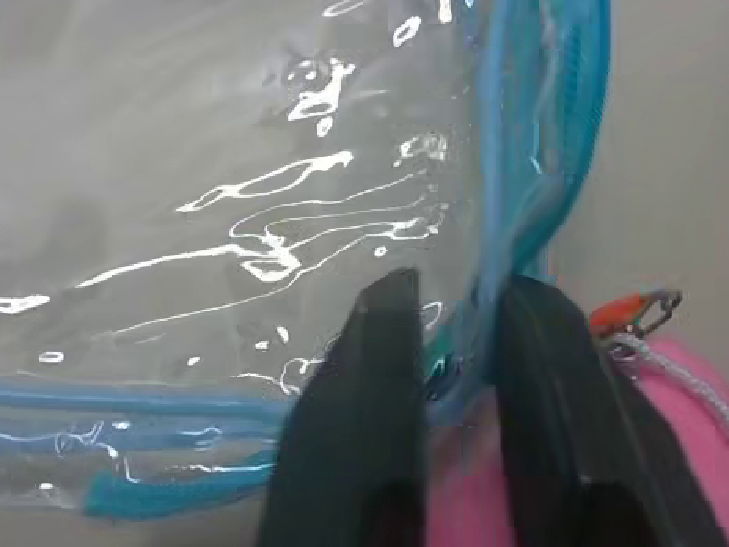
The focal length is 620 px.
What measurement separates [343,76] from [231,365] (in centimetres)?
7.8

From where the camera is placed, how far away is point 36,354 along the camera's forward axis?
13.0cm

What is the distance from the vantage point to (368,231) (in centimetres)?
13.3

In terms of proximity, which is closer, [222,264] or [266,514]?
[266,514]

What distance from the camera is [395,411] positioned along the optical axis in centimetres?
6.4

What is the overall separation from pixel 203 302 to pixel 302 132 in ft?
0.16

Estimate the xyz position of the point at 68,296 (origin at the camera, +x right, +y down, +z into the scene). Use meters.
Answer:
(-0.063, 0.005, 0.138)

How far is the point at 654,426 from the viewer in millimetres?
63

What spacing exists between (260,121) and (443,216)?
5.7 centimetres

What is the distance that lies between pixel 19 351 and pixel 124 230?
3.3cm

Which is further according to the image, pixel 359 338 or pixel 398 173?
pixel 398 173

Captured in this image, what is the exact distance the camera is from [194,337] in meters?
0.13

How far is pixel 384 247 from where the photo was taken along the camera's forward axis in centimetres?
12.9

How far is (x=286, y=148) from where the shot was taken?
0.15 meters

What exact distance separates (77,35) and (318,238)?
0.11 metres

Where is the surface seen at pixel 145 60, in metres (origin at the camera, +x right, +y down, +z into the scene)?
(-0.060, -0.059, 0.172)

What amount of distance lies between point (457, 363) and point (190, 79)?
0.386 feet

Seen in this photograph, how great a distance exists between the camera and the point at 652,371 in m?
0.10

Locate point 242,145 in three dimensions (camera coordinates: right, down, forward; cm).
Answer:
(-2.9, -3.1, 15.2)

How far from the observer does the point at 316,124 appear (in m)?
0.15
